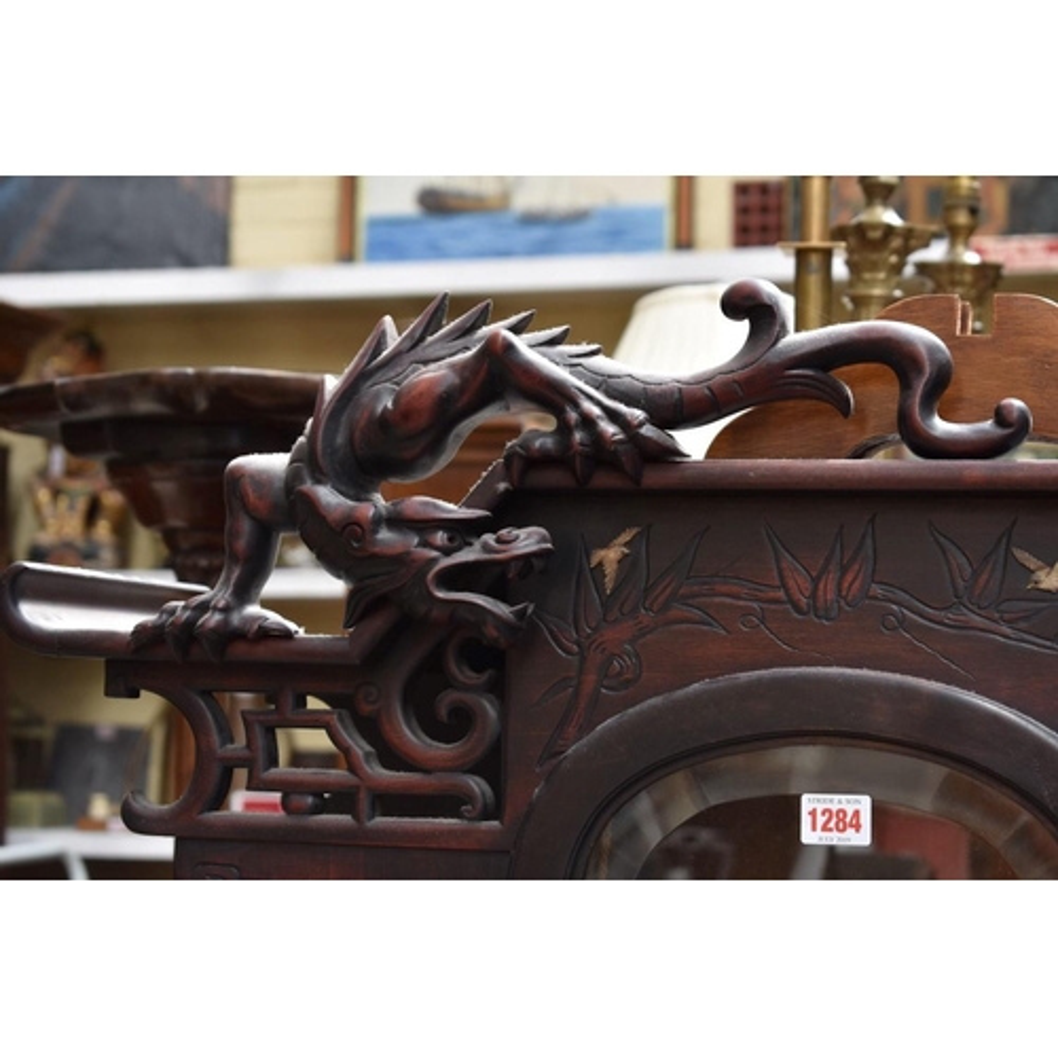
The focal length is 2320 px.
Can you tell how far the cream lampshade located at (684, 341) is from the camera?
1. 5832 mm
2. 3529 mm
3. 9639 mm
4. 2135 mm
4
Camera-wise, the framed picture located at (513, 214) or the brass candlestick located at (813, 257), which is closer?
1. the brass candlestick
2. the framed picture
1
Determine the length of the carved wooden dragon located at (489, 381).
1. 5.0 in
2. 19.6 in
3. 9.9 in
2
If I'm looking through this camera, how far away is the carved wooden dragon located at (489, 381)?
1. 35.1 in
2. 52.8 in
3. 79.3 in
2
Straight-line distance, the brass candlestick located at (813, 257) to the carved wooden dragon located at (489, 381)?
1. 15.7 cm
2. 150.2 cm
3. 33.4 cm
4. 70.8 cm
4
